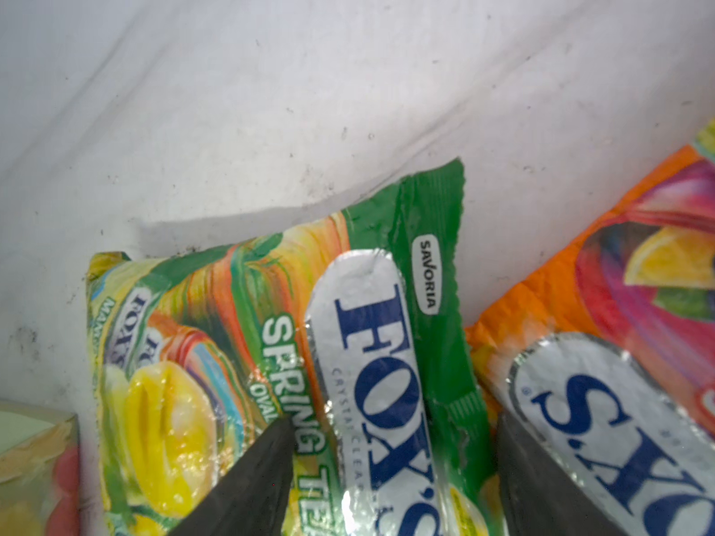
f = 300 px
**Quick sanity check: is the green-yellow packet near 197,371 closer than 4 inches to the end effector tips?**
Yes

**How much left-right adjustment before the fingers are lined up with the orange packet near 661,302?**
6.5 centimeters to the right

